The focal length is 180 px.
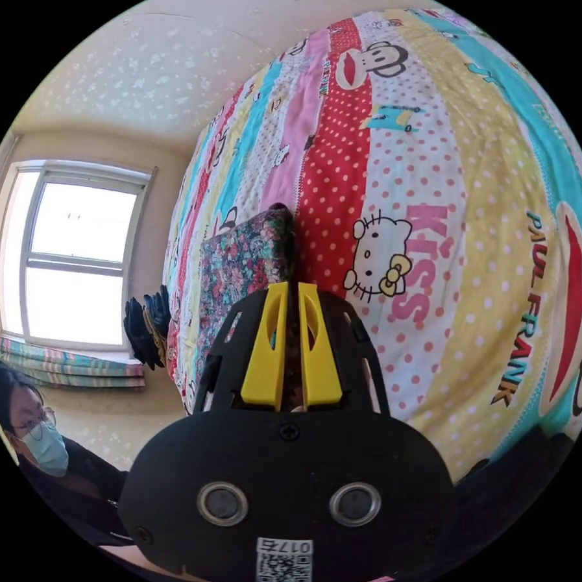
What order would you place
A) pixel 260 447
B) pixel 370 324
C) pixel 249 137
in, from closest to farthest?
pixel 260 447 < pixel 370 324 < pixel 249 137

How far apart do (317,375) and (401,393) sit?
0.118 m

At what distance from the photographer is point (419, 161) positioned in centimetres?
11.9

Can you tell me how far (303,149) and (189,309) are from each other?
0.537 meters

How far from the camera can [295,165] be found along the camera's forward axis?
0.241 meters

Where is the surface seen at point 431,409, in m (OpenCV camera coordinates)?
(0.116, 0.096, 0.102)

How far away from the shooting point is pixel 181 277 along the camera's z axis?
0.629m

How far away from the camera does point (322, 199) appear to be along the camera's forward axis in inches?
7.81

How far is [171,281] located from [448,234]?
101.2 centimetres

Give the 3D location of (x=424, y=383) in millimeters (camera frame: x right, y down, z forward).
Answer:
(109, 75, 112)

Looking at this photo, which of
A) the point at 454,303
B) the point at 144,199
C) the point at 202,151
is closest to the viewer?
the point at 454,303

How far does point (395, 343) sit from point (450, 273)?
7.3cm

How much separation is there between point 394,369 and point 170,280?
1.002 meters

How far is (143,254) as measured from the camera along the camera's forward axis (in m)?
1.210

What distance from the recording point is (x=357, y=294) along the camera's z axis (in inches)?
6.45

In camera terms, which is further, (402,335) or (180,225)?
(180,225)

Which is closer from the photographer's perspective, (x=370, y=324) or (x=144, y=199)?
(x=370, y=324)

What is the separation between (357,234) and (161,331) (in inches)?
36.70

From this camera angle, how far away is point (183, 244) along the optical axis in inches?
26.29

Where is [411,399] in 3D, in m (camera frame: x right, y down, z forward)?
(0.102, 0.092, 0.118)

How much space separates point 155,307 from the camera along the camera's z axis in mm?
789

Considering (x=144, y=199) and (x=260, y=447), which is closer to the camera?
(x=260, y=447)

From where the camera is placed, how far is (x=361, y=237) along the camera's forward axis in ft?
0.537
